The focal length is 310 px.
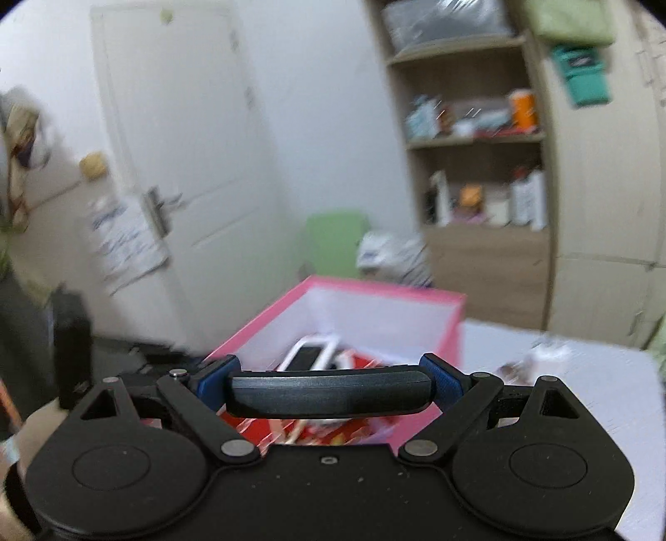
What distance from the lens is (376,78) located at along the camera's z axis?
1089 mm

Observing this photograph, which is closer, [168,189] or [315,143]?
[168,189]

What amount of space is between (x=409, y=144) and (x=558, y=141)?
0.480m

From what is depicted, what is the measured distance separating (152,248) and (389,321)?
3.526ft

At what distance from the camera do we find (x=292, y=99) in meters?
1.346

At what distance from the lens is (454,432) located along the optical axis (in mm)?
62

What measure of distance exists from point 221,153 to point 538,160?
52.75 inches

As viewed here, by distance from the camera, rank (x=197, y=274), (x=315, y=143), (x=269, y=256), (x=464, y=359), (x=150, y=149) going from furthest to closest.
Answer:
1. (x=269, y=256)
2. (x=315, y=143)
3. (x=197, y=274)
4. (x=150, y=149)
5. (x=464, y=359)

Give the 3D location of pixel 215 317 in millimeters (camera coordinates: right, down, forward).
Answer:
(-517, 128, 1361)

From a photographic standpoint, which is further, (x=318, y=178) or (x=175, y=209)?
(x=318, y=178)

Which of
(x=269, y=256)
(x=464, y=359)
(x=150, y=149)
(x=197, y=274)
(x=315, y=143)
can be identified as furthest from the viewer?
(x=269, y=256)

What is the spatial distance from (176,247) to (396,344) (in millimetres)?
1102

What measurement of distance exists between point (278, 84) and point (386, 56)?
0.768 metres

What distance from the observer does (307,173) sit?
5.084 ft

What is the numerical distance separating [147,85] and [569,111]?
1494 mm

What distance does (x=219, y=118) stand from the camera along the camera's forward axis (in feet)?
4.102

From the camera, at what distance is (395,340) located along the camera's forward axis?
358 millimetres

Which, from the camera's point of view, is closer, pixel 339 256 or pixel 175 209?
pixel 175 209

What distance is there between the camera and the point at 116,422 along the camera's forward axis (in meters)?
0.057

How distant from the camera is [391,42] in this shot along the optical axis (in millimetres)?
786

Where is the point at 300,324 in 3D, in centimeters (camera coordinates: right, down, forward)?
(-3.6, 4.4, 39.6)

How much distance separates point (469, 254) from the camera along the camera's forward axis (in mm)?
968

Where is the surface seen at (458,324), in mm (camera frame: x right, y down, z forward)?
(121, 32, 274)
